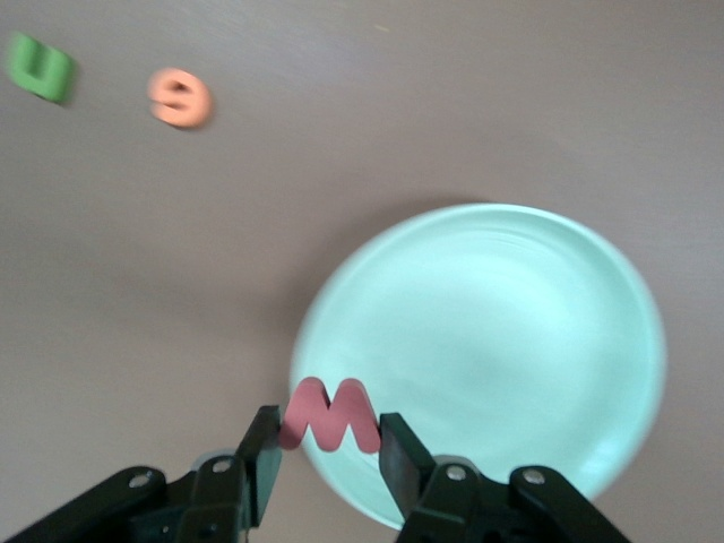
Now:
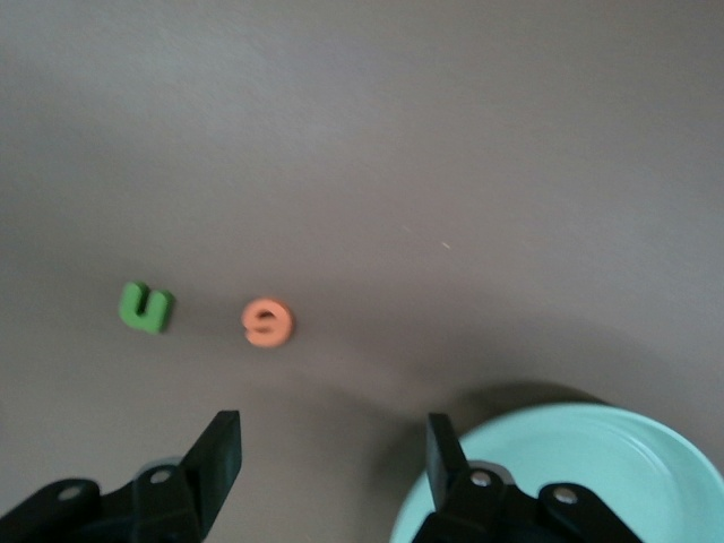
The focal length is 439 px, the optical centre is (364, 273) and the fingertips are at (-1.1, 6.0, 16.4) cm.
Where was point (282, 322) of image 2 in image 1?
[197, 99]
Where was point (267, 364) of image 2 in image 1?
[181, 146]
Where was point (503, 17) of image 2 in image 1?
out of view
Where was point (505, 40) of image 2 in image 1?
out of view
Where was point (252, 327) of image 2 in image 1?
[163, 101]
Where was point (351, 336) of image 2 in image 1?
[274, 123]
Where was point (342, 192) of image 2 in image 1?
out of view
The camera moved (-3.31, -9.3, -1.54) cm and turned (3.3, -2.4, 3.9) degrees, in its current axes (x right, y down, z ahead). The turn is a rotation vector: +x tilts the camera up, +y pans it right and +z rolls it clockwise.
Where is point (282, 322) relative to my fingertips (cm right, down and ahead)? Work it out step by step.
Match in image 1: (197, 99)
Lens distortion: small
Without the rotation = (197, 99) rotated by (-3.3, 2.4, -3.9) degrees = (211, 141)
Parallax in y = 141 - 322 = -181 px
Pixels from centre = 141 - 273 = -132 px
Depth = (focal length · move down - pixels from centre · move ahead) / parallax = (439 · (-9.3) - (-132) · (-1.54)) / (-181) = (-4082.7 - 203.28) / (-181) = -4285.98 / (-181) = 23.7 cm
Right of the camera = (x - centre x) · depth / focal length = (282 - 364) · 23.7 / 439 = -4.4 cm
Down from the camera = (y - centre y) · depth / focal length = (322 - 273) · 23.7 / 439 = 2.6 cm
From the fingertips = (right, down, depth) - fingertips = (-4.4, 2.6, 23.7) - (-1.1, 6.0, 16.4) = (-3.3, -3.4, 7.3) cm
Is that point where the fingertips would close? no
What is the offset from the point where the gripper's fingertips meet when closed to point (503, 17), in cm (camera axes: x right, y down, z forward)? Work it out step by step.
Match in image 1: out of view, so can't triangulate
Estimated depth ≈ 22.2 cm
Right of the camera ≈ 7.1 cm
Down from the camera ≈ -13.1 cm
From the fingertips = (right, down, depth) - fingertips = (7.1, -13.1, 22.2) - (-1.1, 6.0, 16.4) = (8.2, -19.1, 5.8) cm
Is that point where the fingertips would close? no
